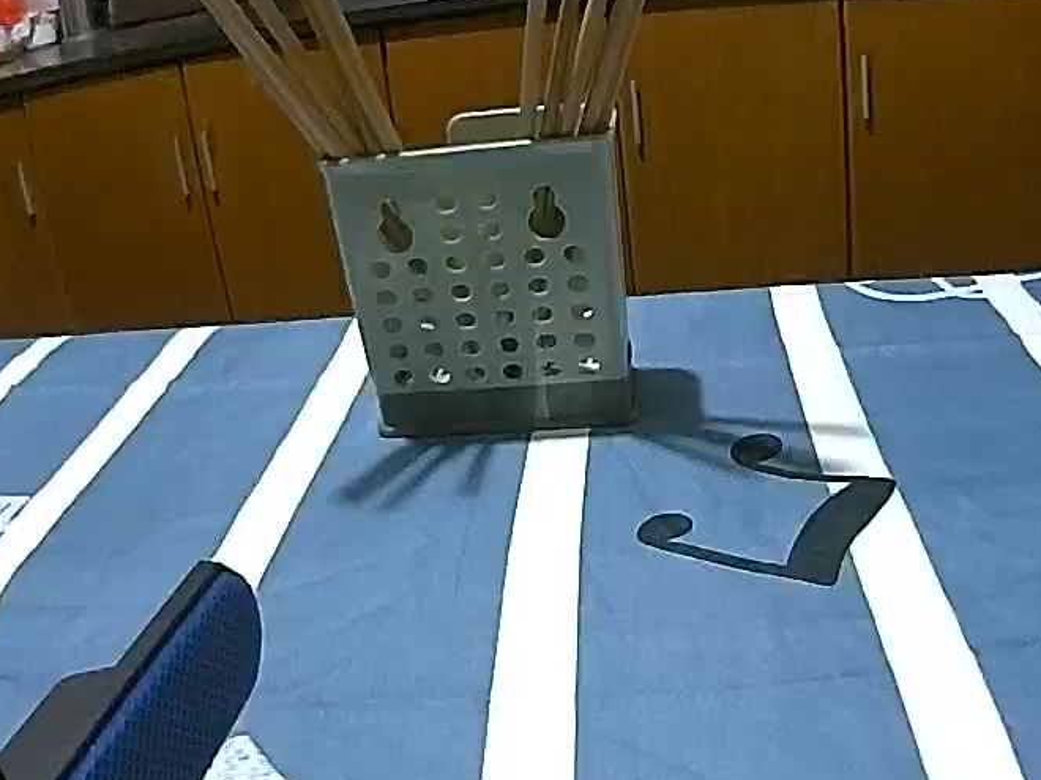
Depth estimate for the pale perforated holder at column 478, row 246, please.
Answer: It's about 42.7 cm away.
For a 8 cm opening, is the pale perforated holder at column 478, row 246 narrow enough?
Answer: No.
